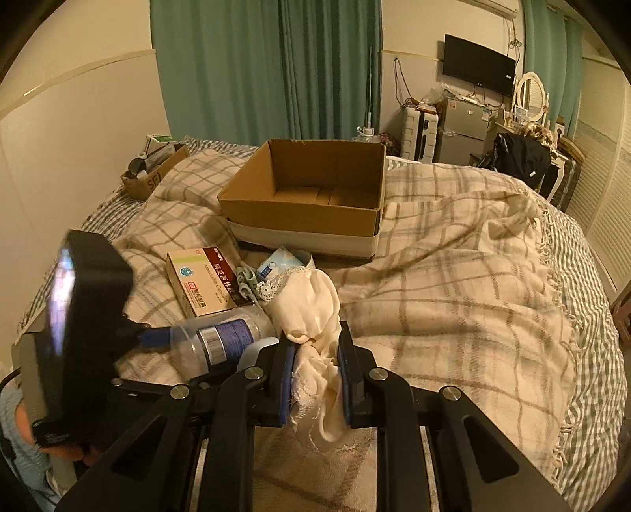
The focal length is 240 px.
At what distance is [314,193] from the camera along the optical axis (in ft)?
1.512

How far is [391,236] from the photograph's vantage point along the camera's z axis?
369mm

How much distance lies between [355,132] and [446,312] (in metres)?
2.415

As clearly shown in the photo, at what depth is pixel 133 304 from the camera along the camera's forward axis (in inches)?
8.43

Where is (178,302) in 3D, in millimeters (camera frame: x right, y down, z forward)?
(-158, 44, 246)

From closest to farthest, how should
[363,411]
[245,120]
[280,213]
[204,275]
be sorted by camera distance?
[363,411] → [204,275] → [280,213] → [245,120]

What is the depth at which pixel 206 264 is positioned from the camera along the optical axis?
0.903 feet

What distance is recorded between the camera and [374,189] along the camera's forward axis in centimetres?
43.5

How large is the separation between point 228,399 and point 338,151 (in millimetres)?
417

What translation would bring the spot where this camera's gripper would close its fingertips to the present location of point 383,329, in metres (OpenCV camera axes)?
(0.056, 0.018, 0.064)

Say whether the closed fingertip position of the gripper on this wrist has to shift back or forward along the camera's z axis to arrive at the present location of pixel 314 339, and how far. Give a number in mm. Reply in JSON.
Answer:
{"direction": "back", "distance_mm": 24}

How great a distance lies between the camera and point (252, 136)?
5.324ft

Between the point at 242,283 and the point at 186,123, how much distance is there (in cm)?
115.3

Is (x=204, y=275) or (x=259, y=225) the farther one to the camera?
(x=259, y=225)

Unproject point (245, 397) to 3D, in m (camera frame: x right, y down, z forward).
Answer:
(-0.021, 0.041, 0.064)

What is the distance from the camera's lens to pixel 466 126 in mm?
1440

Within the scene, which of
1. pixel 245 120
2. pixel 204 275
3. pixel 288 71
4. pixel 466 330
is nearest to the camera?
pixel 466 330

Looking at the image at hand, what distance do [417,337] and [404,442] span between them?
13.9 centimetres

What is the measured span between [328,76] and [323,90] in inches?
6.23

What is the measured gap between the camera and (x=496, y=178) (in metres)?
0.360

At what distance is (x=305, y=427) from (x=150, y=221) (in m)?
0.401

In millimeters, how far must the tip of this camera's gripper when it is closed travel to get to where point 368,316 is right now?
89

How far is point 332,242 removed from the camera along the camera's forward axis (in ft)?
1.039

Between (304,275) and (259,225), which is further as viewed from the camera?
(259,225)

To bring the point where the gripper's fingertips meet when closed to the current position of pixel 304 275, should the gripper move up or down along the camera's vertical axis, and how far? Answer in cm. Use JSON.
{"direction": "up", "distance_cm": 3.1}

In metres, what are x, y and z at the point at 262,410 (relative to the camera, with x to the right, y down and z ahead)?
(-0.016, 0.046, 0.064)
